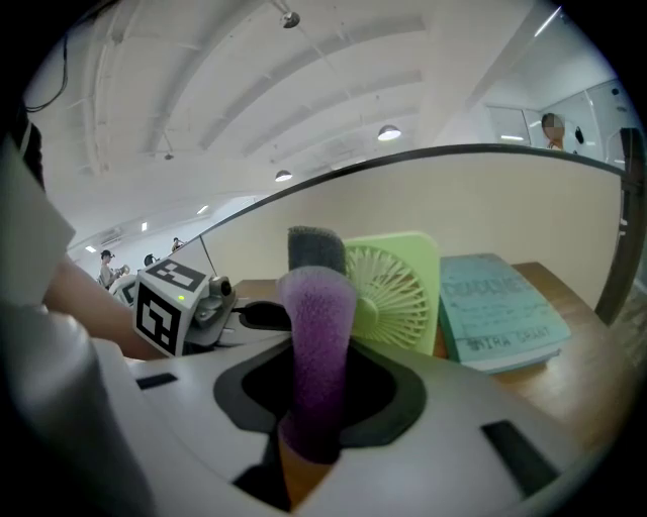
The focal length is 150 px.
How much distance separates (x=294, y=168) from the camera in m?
4.912

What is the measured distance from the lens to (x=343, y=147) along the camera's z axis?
427.1 cm

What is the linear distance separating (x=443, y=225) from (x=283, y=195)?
15.89 inches

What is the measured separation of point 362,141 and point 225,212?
5038 millimetres

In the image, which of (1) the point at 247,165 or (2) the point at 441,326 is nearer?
(2) the point at 441,326

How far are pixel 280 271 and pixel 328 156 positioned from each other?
5510 millimetres

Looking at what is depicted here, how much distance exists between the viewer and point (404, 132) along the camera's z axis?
344.3 centimetres

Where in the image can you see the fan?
[394,294]

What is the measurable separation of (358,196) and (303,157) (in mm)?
5529

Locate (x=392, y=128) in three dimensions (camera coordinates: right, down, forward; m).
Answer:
(1.417, -2.784, 2.471)

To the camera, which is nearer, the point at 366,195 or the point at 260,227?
the point at 366,195

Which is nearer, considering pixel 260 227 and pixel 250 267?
pixel 260 227

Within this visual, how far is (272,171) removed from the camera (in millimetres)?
4740

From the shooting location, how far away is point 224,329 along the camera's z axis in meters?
0.123

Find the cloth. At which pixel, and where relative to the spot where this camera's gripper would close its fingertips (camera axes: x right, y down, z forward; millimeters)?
[315,334], offset (1, -11, -26)

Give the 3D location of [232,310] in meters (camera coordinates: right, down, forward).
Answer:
(-0.108, 0.058, 0.155)

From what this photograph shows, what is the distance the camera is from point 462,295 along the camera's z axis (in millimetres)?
178

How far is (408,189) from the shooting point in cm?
27.5

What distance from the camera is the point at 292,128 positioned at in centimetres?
328.6
